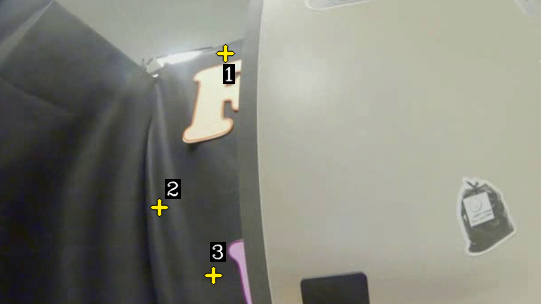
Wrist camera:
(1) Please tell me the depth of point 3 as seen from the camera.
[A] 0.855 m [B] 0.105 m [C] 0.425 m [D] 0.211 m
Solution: C
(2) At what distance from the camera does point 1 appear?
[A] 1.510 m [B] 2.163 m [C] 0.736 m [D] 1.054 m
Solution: C
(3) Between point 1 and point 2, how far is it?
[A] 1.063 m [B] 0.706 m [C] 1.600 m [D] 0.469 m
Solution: D
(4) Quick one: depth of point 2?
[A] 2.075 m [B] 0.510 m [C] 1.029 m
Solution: B
